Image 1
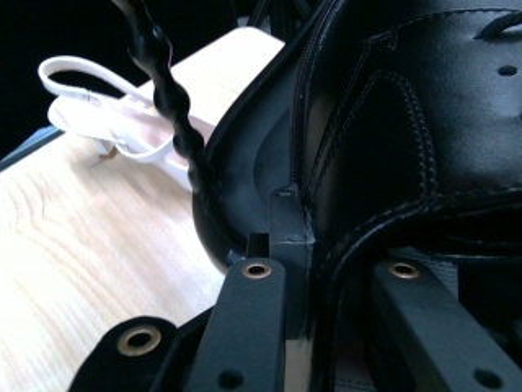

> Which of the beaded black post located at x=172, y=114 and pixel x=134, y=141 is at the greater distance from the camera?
Pixel x=134, y=141.
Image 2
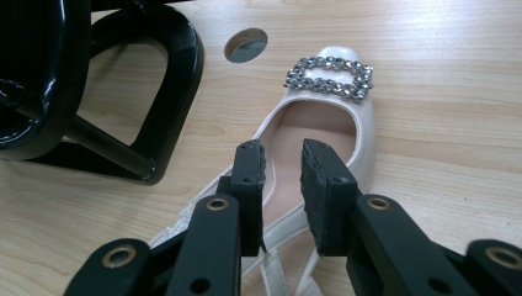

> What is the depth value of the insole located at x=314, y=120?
Approximately 0.208 m.
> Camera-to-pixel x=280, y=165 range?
Approximately 0.211 m.
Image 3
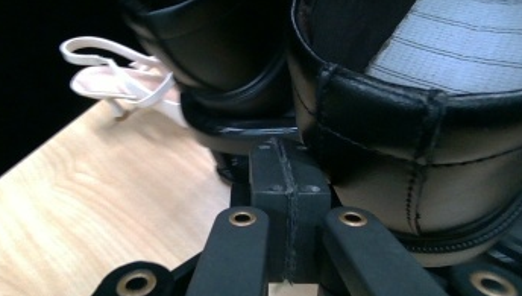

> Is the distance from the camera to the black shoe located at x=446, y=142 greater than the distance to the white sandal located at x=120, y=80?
No.
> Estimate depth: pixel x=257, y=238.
Approximately 0.066 m.
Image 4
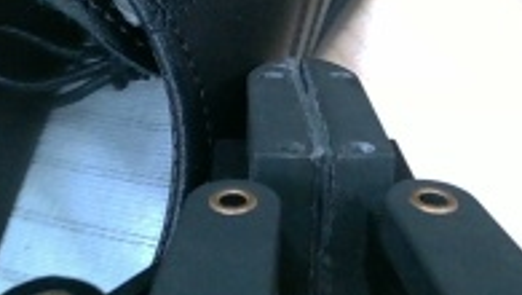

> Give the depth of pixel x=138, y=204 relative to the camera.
Approximately 0.183 m.
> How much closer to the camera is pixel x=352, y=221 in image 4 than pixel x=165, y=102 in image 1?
0.073 m.
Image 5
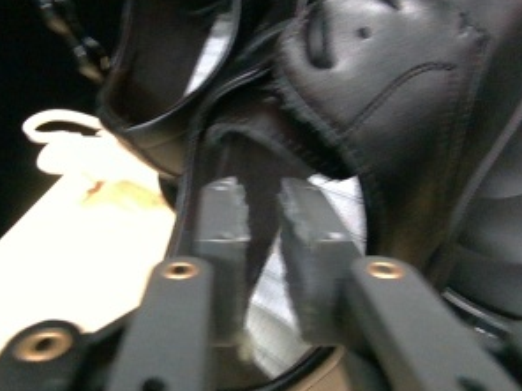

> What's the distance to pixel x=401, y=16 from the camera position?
Approximately 0.113 m.
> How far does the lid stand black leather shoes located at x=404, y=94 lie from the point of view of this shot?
Approximately 0.110 m.
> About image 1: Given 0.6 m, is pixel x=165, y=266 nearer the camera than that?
Yes.
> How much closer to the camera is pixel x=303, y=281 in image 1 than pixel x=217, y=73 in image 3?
0.085 m.
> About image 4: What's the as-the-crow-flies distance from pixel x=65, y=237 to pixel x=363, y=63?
Approximately 0.107 m.
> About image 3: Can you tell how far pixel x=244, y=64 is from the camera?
Approximately 0.172 m.
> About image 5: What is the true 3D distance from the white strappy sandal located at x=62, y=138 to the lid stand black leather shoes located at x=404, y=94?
Approximately 0.357 m.
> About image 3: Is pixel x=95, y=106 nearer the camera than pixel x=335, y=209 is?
No.
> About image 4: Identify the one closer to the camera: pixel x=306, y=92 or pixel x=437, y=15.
Pixel x=306, y=92.
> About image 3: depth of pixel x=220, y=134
Approximately 0.205 m.
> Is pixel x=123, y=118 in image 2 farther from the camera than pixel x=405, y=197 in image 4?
Yes.
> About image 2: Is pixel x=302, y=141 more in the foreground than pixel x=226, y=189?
No.
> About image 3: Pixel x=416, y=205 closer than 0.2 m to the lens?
Yes.
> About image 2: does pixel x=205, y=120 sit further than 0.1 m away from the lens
Yes.
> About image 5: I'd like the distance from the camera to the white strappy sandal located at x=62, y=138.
Approximately 0.371 m.
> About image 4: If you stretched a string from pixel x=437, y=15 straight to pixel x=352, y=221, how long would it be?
Approximately 0.114 m.
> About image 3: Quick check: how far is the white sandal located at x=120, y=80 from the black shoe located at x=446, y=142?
Approximately 0.360 m.
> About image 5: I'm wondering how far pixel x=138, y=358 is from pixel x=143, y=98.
Approximately 0.181 m.
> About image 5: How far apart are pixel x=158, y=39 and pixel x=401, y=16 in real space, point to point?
Approximately 0.147 m.
